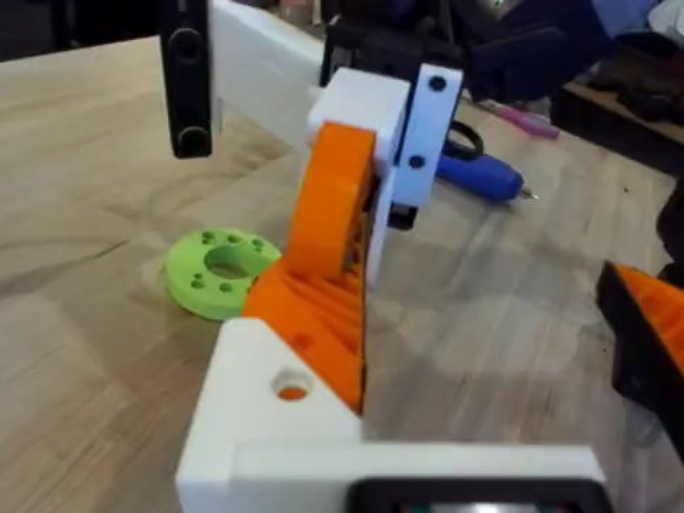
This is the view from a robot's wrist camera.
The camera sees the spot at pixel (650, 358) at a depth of 0.139 meters.
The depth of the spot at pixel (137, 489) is 0.267 meters.
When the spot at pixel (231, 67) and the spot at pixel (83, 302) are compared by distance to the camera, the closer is the spot at pixel (231, 67).
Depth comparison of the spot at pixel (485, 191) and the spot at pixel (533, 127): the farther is the spot at pixel (533, 127).
